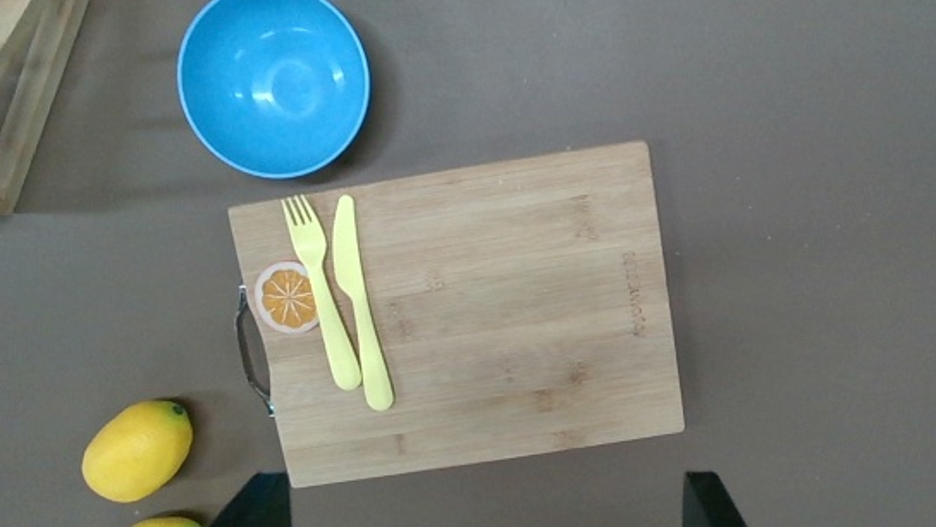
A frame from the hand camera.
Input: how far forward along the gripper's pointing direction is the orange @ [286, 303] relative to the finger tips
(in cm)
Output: around 35.6 cm
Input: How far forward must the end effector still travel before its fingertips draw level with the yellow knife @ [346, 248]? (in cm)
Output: around 35.5 cm
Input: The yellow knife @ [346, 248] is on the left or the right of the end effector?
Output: left
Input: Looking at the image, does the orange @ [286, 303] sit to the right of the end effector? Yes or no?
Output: no
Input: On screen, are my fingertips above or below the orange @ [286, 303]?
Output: below
